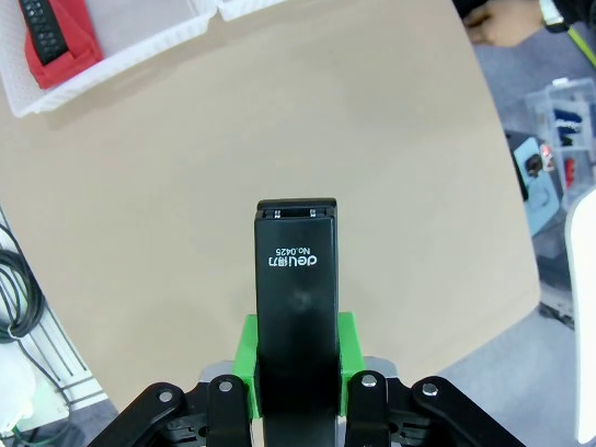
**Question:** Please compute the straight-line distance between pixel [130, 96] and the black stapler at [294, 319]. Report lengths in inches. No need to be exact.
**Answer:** roughly 14 inches

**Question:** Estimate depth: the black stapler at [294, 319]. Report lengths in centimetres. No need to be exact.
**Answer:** roughly 12 centimetres

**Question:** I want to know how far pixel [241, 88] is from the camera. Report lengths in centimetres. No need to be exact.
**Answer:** roughly 40 centimetres

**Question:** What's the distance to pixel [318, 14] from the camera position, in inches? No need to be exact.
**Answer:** roughly 16 inches

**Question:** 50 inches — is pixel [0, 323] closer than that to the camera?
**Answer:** yes

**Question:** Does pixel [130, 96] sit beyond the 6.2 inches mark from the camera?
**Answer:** yes

